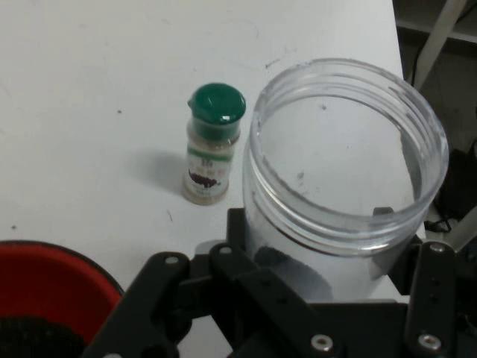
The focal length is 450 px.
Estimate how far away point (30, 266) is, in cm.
27.0
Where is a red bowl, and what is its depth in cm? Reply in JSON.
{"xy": [50, 283], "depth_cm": 27.6}
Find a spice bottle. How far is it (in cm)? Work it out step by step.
Location: (218, 104)
Endpoints: (188, 142), (234, 145)
Size in pixels = sqrt((234 - 188)^2 + (145 - 142)^2) = 46 px
Real size: about 3.2 cm
Distance from the camera = focal length * real size / size in pixels = 450 * 3.2 / 46 = 31.3 cm
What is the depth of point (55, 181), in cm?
36.5
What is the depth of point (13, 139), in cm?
38.4
